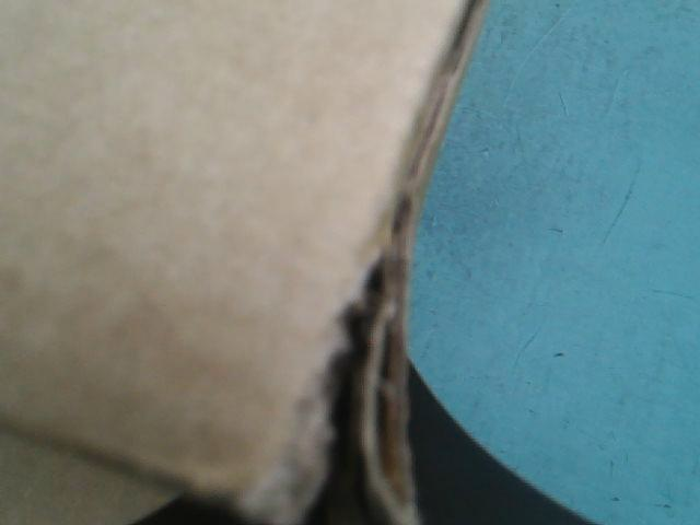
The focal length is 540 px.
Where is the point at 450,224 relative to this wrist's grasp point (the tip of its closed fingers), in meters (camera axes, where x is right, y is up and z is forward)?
(0.046, 0.038, 0.129)

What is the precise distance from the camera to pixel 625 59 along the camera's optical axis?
27.3 cm

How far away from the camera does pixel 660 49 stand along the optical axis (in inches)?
10.81

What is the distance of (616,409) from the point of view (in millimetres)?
229

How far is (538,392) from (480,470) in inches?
6.87

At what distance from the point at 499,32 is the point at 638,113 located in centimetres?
7.9

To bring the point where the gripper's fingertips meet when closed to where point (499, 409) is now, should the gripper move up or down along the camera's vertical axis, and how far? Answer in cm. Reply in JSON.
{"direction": "down", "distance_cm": 4.1}

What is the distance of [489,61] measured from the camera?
27.4cm

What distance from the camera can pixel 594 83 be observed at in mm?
270

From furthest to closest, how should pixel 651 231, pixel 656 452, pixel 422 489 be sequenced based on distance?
pixel 651 231, pixel 656 452, pixel 422 489

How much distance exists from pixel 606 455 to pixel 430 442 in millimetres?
183

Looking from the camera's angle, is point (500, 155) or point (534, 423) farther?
point (500, 155)

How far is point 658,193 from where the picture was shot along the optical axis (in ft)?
0.836

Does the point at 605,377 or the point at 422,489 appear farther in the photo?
the point at 605,377

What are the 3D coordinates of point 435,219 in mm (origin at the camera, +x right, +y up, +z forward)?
(41, 8, 252)

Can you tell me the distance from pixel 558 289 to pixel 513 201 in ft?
0.146

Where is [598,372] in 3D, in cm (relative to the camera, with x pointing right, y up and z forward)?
(10.7, -5.8, 23.3)

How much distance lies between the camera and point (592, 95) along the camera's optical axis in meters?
0.268

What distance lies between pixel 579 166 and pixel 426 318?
0.104 m

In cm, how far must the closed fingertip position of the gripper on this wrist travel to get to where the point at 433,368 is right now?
12.0

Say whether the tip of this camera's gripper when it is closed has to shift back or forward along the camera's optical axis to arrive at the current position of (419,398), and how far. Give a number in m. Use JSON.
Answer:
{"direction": "back", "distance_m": 0.030}

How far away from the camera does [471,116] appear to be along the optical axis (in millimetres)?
266

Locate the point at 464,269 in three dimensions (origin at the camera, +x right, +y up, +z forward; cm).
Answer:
(5.2, -1.5, 24.6)

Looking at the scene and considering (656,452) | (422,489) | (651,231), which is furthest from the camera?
(651,231)

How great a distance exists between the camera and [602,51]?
0.901ft

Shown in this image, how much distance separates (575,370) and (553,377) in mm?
10

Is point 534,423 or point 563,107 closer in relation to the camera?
point 534,423
